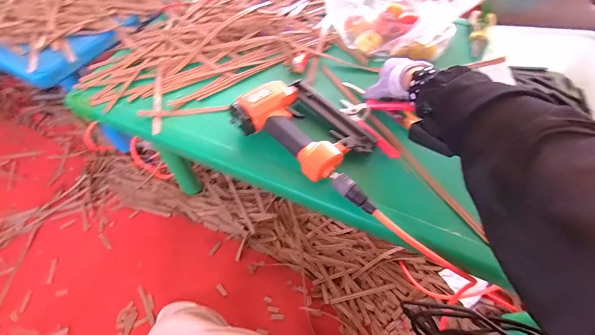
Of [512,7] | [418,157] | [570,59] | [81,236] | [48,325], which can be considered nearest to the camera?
[418,157]

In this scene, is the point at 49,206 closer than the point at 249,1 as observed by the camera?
No

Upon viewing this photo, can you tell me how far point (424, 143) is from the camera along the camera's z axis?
1.387ft

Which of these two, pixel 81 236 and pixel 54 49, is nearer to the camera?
pixel 54 49

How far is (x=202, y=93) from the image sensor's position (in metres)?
0.572

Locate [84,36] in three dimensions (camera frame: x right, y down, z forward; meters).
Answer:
(-0.475, -0.290, 0.634)

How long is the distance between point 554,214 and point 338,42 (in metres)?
0.533

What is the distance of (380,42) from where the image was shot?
24.41 inches

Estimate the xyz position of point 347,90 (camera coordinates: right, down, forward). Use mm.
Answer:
(98, -152, 580)

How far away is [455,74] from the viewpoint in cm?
38.7

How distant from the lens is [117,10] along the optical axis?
0.682 m

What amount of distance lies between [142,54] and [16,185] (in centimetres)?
83.2

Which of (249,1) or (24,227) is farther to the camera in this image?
(24,227)

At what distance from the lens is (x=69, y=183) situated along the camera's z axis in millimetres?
990

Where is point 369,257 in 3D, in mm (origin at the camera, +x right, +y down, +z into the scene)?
(216, 273, 883)

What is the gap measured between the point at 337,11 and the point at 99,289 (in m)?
0.965

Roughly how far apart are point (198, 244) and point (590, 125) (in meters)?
0.884

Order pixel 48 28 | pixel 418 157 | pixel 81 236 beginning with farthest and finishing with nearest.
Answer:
pixel 81 236 > pixel 48 28 > pixel 418 157

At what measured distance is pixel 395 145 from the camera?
502 millimetres

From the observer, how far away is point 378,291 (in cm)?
83.0

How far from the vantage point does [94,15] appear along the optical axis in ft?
2.176

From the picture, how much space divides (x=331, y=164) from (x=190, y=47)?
0.419 meters

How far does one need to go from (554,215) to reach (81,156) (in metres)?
1.303
